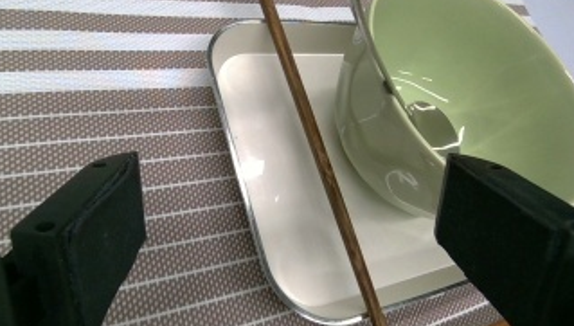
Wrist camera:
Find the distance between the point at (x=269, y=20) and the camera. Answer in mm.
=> 200 millimeters
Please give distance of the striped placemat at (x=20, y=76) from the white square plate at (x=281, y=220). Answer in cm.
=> 12.8 centimeters
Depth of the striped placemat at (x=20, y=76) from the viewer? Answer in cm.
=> 16.0 centimeters
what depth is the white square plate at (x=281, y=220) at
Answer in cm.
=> 17.6 centimeters
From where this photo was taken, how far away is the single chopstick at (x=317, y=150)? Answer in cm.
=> 17.6 centimeters
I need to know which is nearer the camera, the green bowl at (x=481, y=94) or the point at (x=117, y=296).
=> the point at (x=117, y=296)
